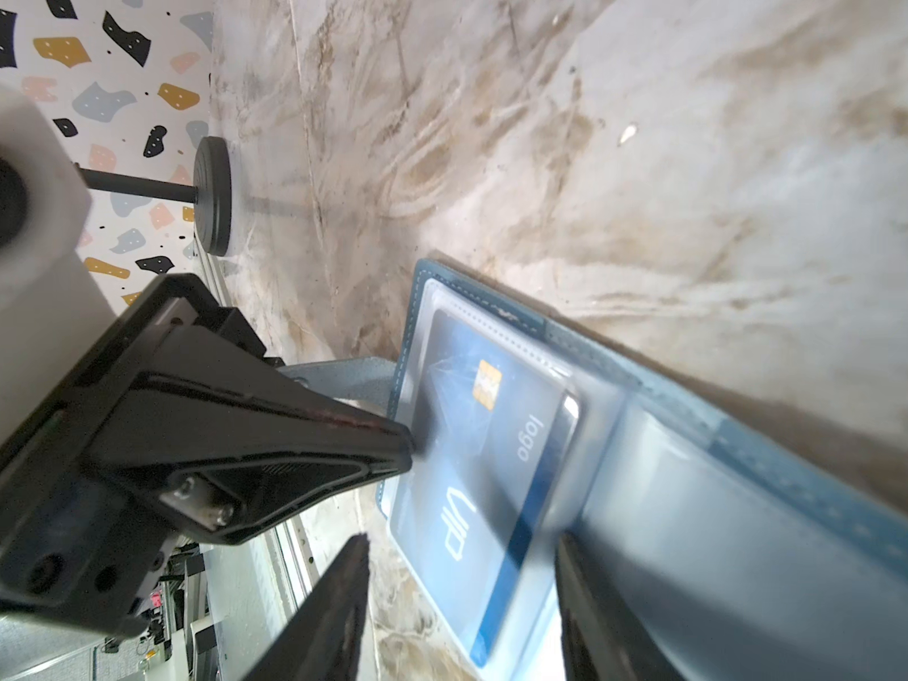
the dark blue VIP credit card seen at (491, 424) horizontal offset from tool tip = 0.3 in to the right
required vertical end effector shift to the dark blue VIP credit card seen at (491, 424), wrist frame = 0.9 in up
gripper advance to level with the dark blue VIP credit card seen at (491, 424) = 0.7 in
